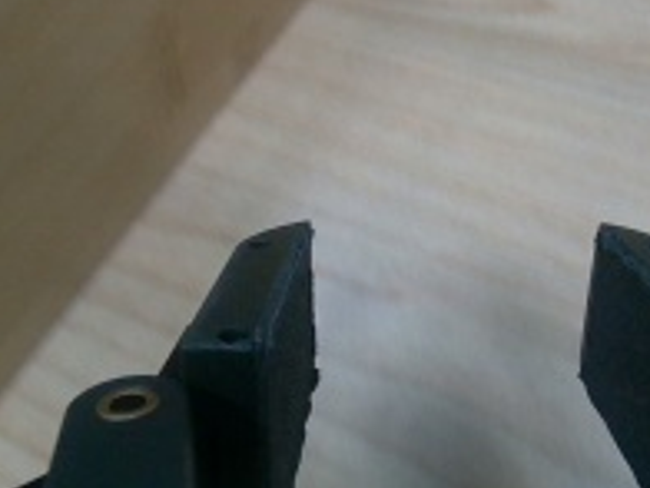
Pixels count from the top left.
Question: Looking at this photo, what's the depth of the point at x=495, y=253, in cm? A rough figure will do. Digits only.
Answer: 14

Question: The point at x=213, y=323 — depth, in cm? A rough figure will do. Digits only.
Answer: 7

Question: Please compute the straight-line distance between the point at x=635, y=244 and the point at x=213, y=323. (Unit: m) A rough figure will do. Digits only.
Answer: 0.05

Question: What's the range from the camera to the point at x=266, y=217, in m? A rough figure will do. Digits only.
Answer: 0.15

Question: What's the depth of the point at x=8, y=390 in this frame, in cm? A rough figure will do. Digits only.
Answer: 14

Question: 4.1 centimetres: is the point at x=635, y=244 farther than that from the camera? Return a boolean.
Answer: true

